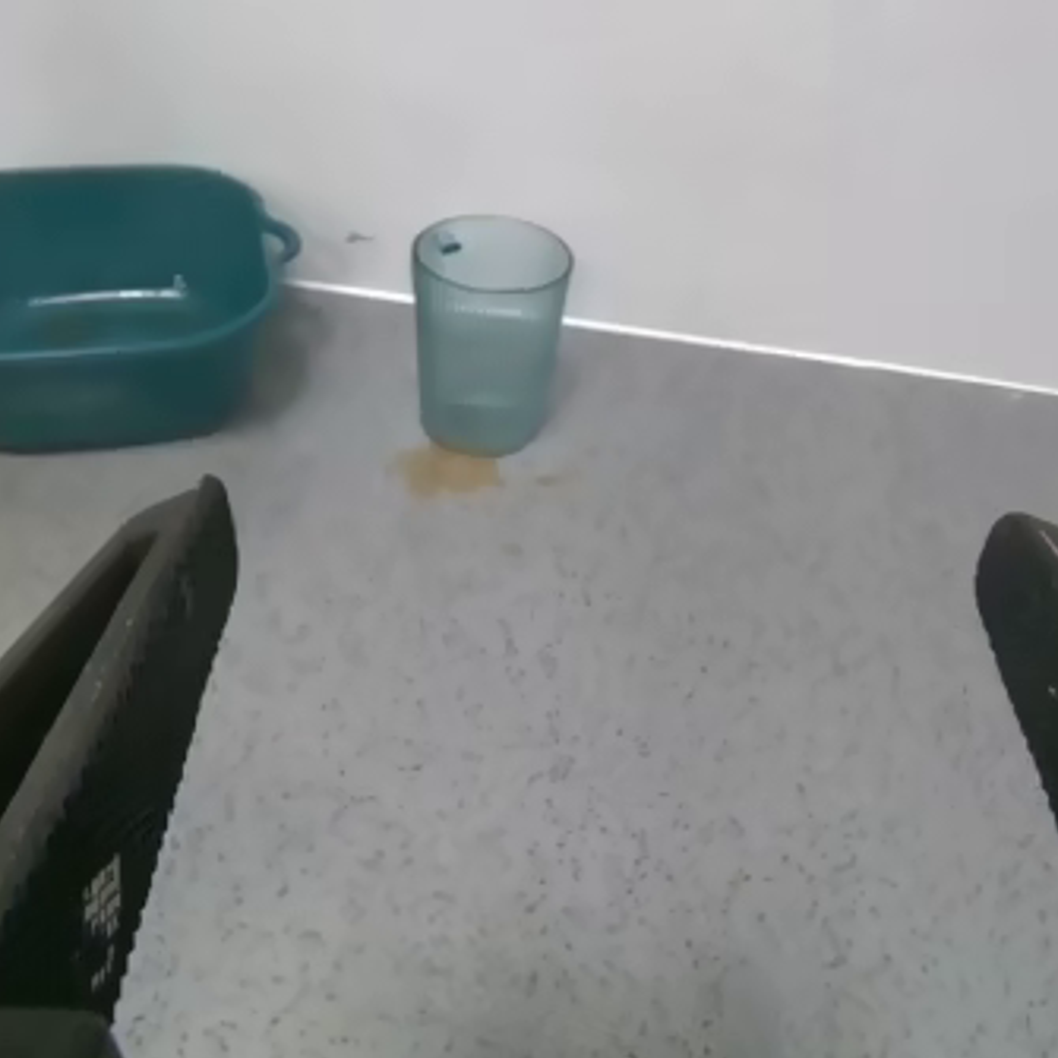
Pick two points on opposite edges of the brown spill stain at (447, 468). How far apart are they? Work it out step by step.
Real size ≈ 5.2 cm
Endpoints: (403, 475), (494, 462)
Size in pixels = √((494 - 403)² + (475 - 462)²) = 92 px
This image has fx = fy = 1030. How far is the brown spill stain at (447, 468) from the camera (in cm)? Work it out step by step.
Distance = focal length · real size / size in pixels = 1030 · 5.2 / 92 = 58.2 cm
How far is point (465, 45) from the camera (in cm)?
59.5
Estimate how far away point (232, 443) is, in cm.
57.3
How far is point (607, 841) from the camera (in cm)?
40.8
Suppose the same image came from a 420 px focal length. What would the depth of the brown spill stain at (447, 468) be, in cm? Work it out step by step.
Distance = focal length · real size / size in pixels = 420 · 5.2 / 92 = 23.7 cm
